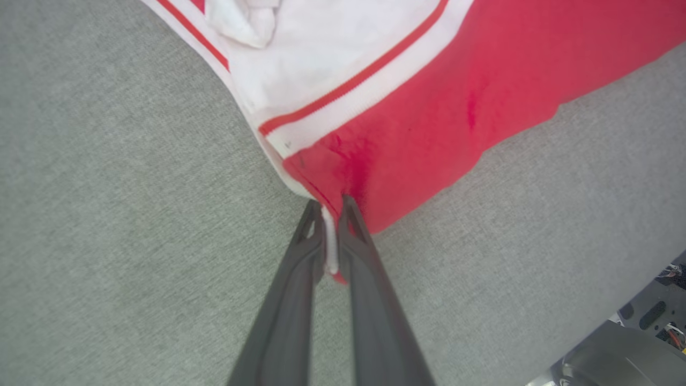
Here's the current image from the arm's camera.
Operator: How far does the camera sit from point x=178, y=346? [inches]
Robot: 4.9 in
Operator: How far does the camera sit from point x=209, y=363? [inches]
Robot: 5.0 in
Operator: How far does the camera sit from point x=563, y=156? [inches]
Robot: 5.6 in
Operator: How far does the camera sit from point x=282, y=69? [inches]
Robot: 4.7 in
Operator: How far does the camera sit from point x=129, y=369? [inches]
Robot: 4.8 in
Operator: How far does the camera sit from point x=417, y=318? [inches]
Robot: 5.4 in
